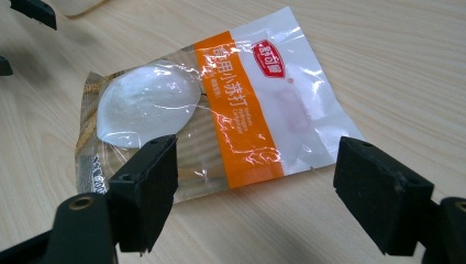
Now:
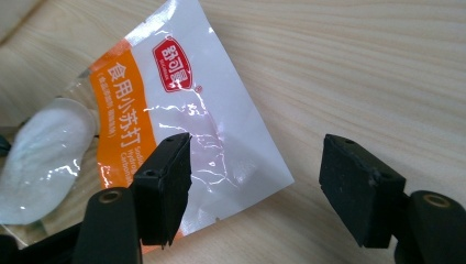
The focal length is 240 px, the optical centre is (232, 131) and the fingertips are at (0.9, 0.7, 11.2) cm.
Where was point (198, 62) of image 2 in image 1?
[290, 61]
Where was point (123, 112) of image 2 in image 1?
[227, 82]
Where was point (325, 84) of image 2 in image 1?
[383, 90]
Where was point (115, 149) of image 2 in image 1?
[226, 105]
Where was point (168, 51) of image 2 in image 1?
[264, 49]
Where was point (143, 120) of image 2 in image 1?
[247, 91]
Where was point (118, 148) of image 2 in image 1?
[228, 105]
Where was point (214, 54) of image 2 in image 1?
[305, 58]
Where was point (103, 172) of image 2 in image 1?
[218, 118]
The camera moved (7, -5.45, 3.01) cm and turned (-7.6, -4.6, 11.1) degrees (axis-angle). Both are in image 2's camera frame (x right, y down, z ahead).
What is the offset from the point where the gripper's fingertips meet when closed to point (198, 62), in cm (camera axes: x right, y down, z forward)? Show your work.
Match in image 1: (290, 61)
Lens distortion: small
Corrected for the turn = (290, 61) rotated by (7.6, 4.6, -11.1) degrees = (295, 10)
Shift in x = 295 - 198 = 97 px
Pixels from centre = 295 - 232 = 63 px
Depth = (focal length * move right - pixels from centre * move ahead) / shift = (240 * 7 - 63 * 3.01) / 97 = (1680 - 189.63) / 97 = 1490.37 / 97 = 15.4 cm
Right of the camera = (x - centre x) * depth / focal length = (198 - 232) * 15.4 / 240 = -2.2 cm
Down from the camera = (y - centre y) * depth / focal length = (62 - 131) * 15.4 / 240 = -4.4 cm
Offset = (right, down, depth) - fingertips = (-2.2, -4.4, 15.4) - (0.9, 0.7, 11.2) = (-3.1, -5.1, 4.2) cm
Between the fingers? no
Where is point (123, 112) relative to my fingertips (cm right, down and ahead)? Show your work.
Match in image 1: (227, 82)
Lens distortion: small
Corrected for the turn = (227, 82) rotated by (7.6, 4.6, -11.1) degrees = (234, 48)
Shift in x = 234 - 123 = 111 px
Pixels from centre = 234 - 232 = 2 px
Depth = (focal length * move right - pixels from centre * move ahead) / shift = (240 * 7 - 2 * 3.01) / 111 = (1680 - 6.02) / 111 = 1673.98 / 111 = 15.1 cm
Right of the camera = (x - centre x) * depth / focal length = (123 - 232) * 15.1 / 240 = -6.9 cm
Down from the camera = (y - centre y) * depth / focal length = (112 - 131) * 15.1 / 240 = -1.2 cm
Offset = (right, down, depth) - fingertips = (-6.9, -1.2, 15.1) - (0.9, 0.7, 11.2) = (-7.8, -1.9, 3.9) cm
Between the fingers? no
